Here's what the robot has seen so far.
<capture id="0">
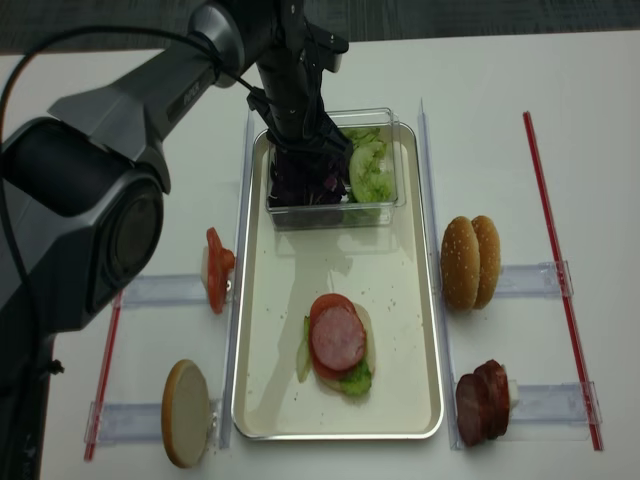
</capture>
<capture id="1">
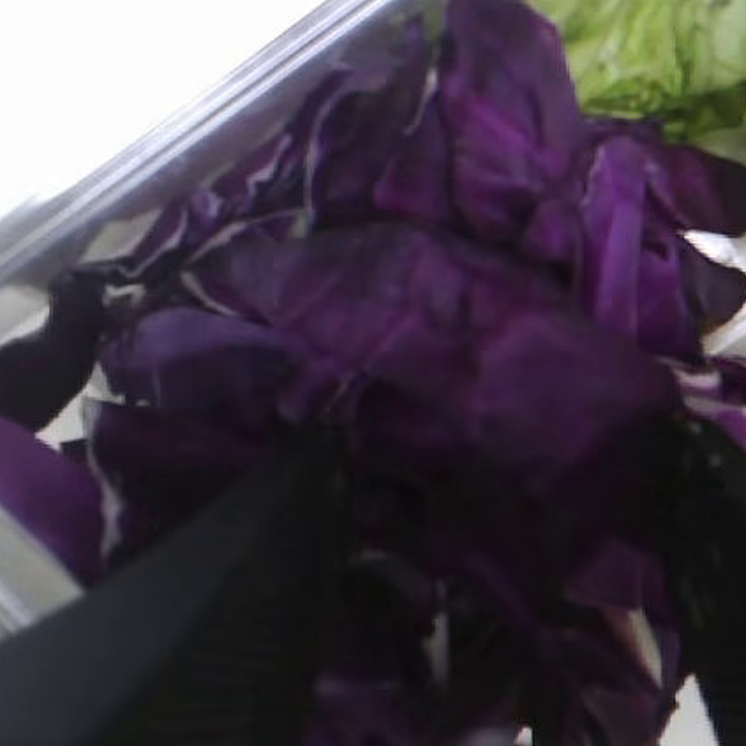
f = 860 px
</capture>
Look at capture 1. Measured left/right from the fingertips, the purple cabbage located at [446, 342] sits 0.009 m left.
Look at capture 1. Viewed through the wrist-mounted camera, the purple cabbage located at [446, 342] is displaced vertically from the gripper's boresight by 0.015 m up.
